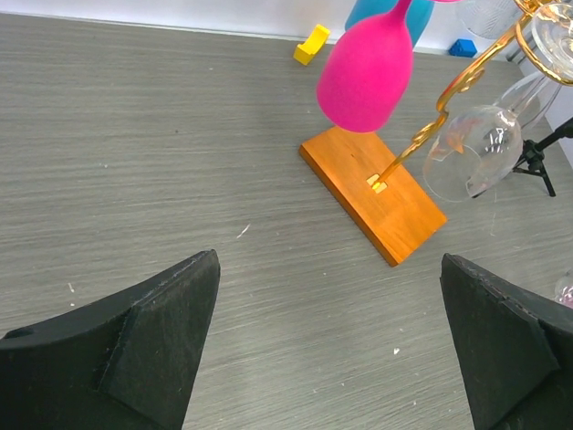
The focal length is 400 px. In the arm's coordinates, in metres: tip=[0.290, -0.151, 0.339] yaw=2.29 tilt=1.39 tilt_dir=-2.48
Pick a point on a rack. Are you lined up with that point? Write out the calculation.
Rack: at (446, 93)
Going straight down, the gripper lands at: (223, 370)
Offset right in the picture: about 0.154 m
Offset up in the picture: about 0.232 m
Picture right, in the arm's axes = (cos(yaw), sin(yaw)) = (cos(2.29), sin(2.29)) = (-0.659, 0.752)
Picture up, in the arm's axes = (-sin(yaw), cos(yaw)) = (-0.752, -0.659)
Move = offset right * picture right + offset up * picture up = 0.154 * (-0.659, 0.752) + 0.232 * (-0.752, -0.659) = (-0.276, -0.037) m
Goal = tip + move = (0.290, -0.151) + (-0.276, -0.037) = (0.014, -0.188) m
Length of the move = sqrt((-0.276)^2 + (-0.037)^2) = 0.278 m
Lined up (within 0.02 m)? 0.278 >= 0.02, so no
